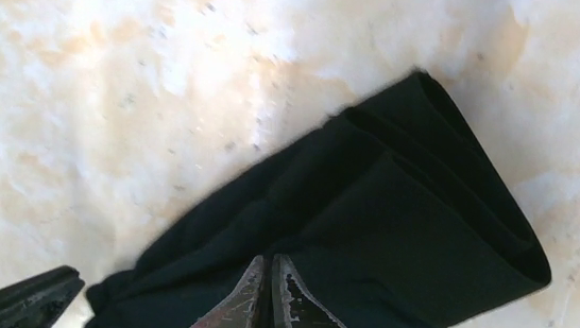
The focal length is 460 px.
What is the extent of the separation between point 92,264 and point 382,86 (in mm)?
206

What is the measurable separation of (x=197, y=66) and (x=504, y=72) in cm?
12.3

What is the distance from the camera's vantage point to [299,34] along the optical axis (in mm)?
180

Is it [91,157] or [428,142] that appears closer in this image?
[428,142]

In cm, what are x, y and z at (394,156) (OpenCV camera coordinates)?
(3.3, -0.2, 14.6)

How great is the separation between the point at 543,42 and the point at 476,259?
0.07 metres

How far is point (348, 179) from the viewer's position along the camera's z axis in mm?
156

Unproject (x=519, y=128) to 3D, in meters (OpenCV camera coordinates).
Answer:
(0.075, -0.011, 0.152)

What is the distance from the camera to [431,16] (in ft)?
0.52

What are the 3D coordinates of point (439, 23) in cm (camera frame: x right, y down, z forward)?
(4.9, -4.6, 15.6)

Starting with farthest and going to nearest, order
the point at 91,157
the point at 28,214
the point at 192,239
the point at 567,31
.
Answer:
the point at 28,214 > the point at 91,157 > the point at 192,239 > the point at 567,31

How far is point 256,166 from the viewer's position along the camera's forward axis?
0.658 ft

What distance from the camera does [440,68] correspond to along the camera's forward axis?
6.27 inches

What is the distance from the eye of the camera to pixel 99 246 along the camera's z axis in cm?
26.6

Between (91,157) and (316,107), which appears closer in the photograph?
(316,107)

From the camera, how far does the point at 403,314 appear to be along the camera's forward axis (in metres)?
0.17

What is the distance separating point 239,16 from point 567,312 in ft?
0.54

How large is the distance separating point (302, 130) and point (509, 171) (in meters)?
0.08

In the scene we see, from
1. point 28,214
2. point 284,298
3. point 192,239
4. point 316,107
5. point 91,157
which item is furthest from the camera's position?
point 28,214

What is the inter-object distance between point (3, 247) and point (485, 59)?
324 mm

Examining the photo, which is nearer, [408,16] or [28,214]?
[408,16]

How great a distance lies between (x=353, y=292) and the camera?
0.17 metres

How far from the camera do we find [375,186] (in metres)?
0.15
